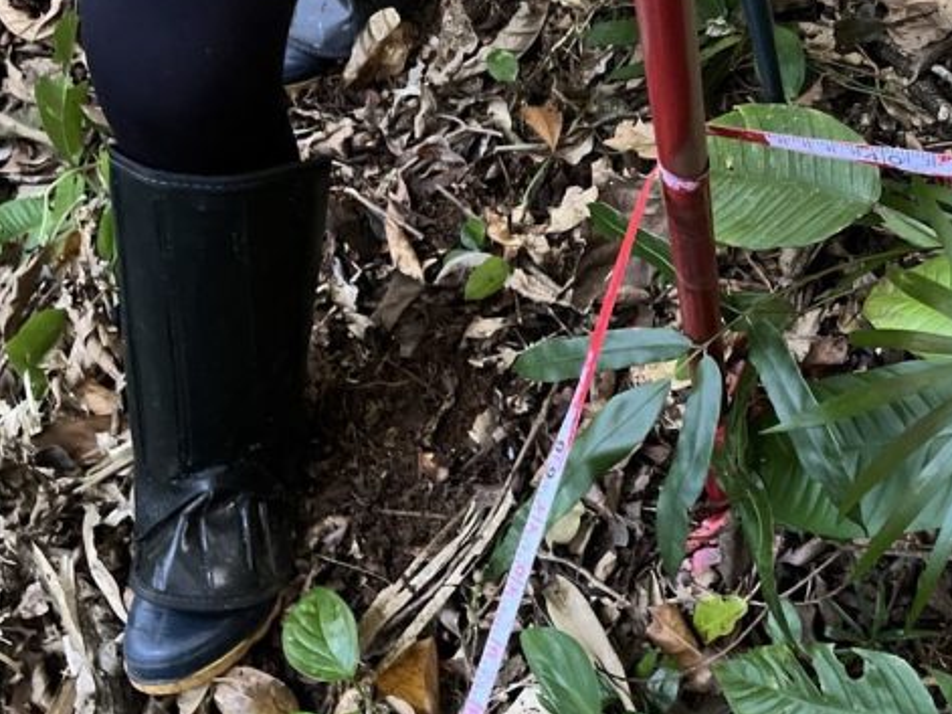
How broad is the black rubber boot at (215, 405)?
~0.127 meters.
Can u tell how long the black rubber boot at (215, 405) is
~0.368 meters.
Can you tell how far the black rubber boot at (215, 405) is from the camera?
~1.316 meters.
